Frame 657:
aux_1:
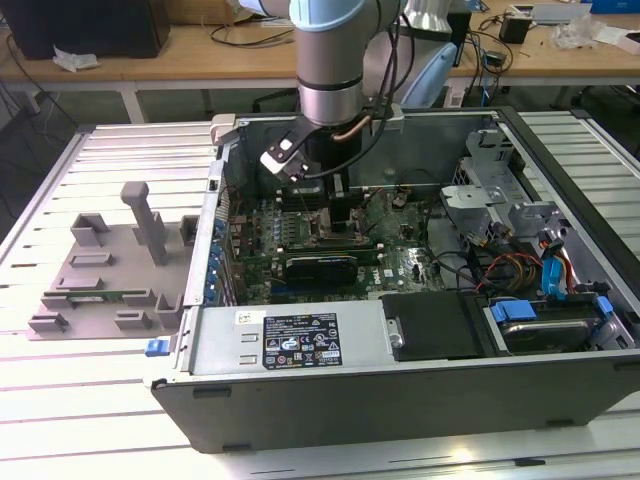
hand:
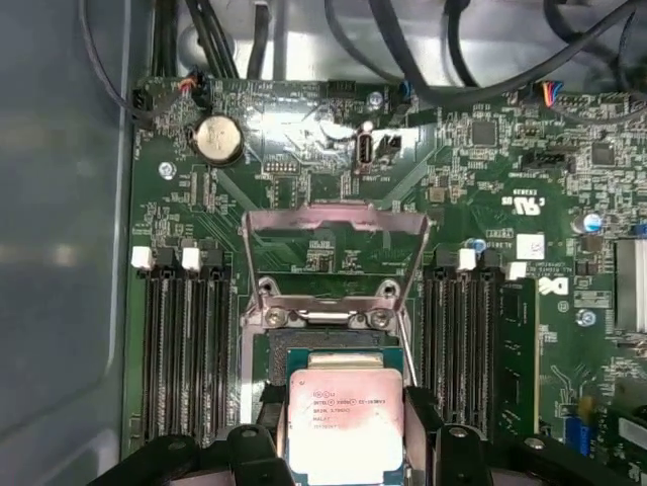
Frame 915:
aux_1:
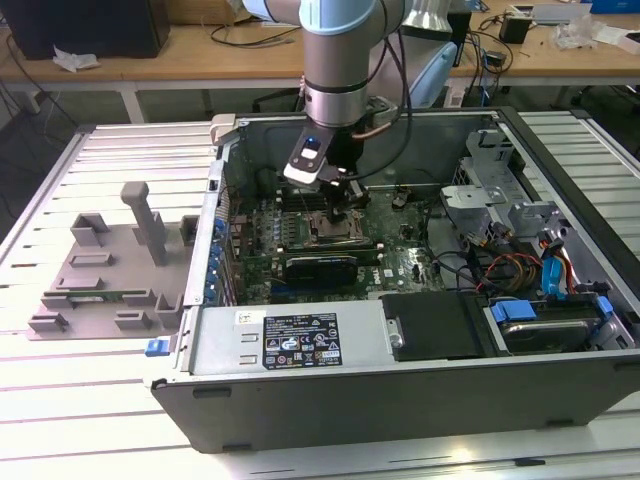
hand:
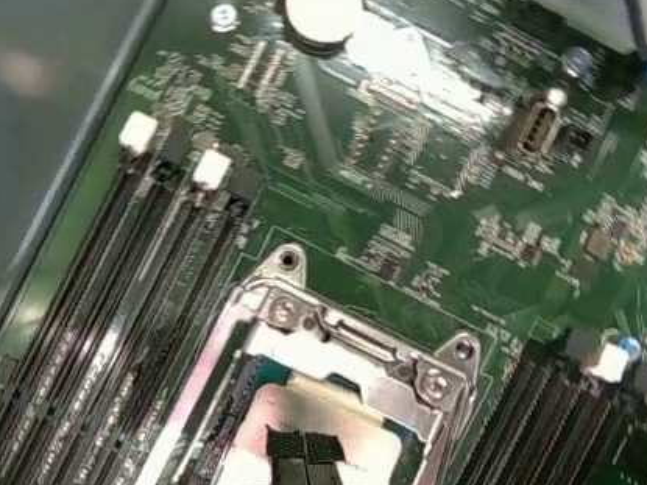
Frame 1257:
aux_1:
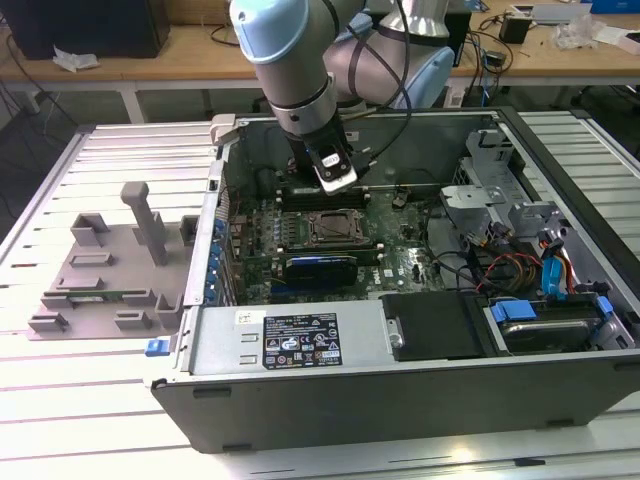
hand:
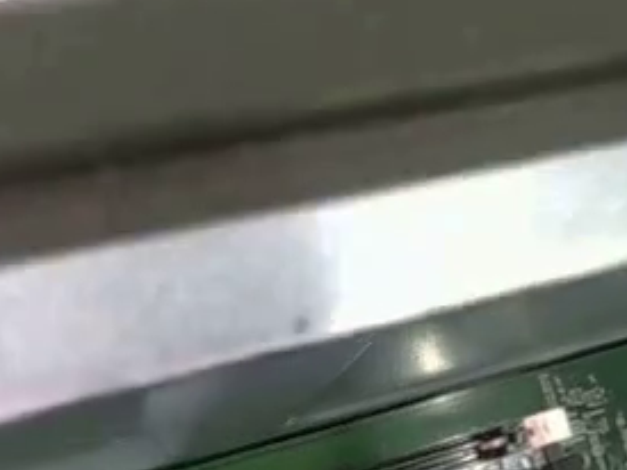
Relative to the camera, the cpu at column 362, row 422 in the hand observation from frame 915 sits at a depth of 170 mm.
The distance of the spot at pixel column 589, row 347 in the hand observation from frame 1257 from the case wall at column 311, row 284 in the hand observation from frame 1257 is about 177 mm.
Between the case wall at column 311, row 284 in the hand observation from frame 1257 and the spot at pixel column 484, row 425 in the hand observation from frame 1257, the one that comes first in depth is the case wall at column 311, row 284 in the hand observation from frame 1257.
